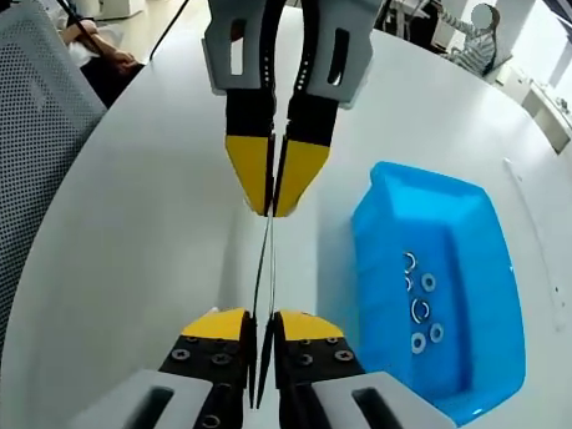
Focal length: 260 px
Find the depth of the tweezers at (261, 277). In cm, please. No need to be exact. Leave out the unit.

16

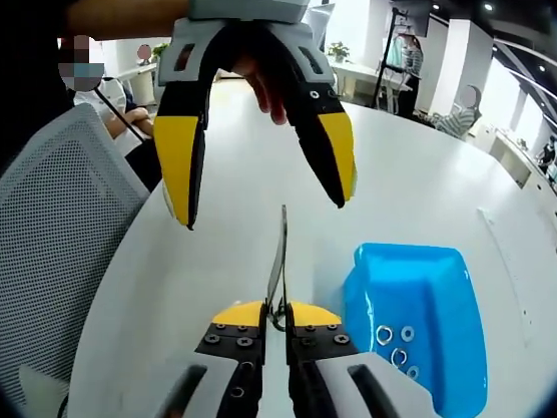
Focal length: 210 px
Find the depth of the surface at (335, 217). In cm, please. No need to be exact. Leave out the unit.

24

